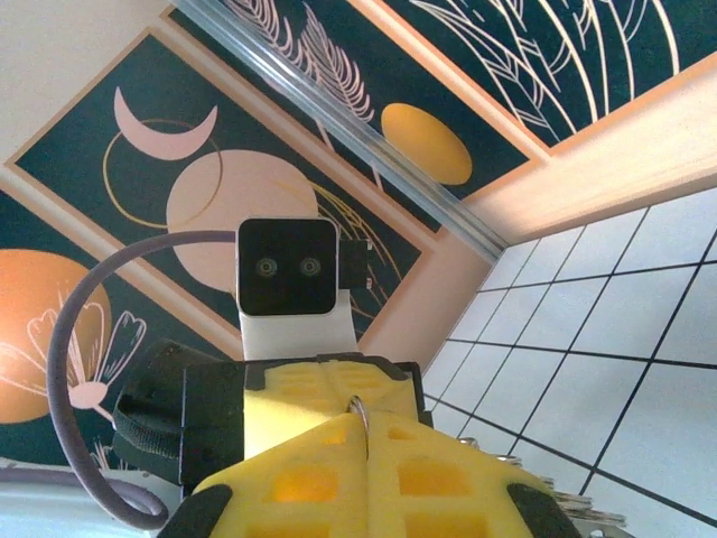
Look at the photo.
Of the spot at (x=588, y=222) and the spot at (x=233, y=475), the one in front from the camera's view is the spot at (x=233, y=475).
Straight-line distance, the spot at (x=532, y=201) to the spot at (x=86, y=350): 28 in.
Seen from the camera, the spot at (x=96, y=392) lies at a depth of 27 in.
The range from the camera to the spot at (x=632, y=344) is 15 in.
